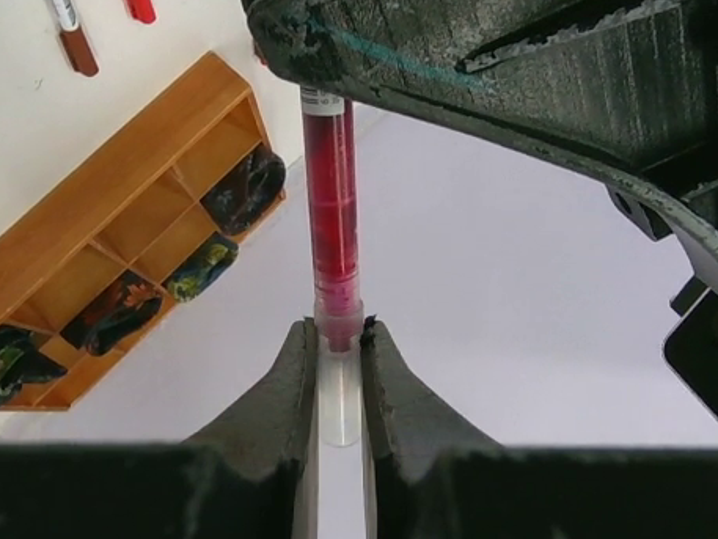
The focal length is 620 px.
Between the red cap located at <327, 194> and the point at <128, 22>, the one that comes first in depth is the red cap located at <327, 194>.
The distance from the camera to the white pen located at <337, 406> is 145 mm.
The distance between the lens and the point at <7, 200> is 427 mm.
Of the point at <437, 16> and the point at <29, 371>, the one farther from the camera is the point at <29, 371>.
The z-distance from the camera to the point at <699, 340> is 176 mm.
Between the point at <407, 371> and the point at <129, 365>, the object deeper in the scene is the point at <129, 365>.
